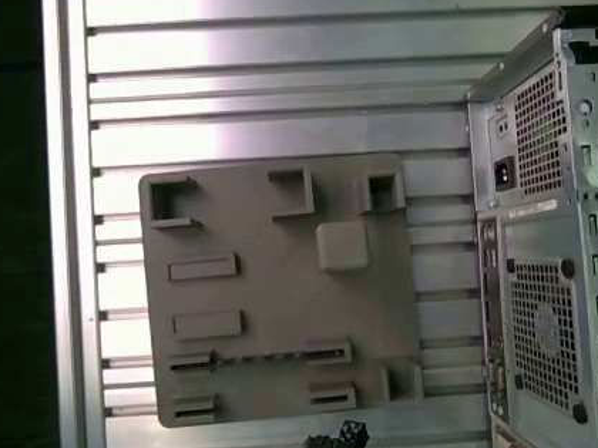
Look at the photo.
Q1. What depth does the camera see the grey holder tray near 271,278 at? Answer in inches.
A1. 18.1

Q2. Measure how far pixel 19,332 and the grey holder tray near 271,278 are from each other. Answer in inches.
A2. 40.8

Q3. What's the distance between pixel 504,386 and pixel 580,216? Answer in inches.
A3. 6.8

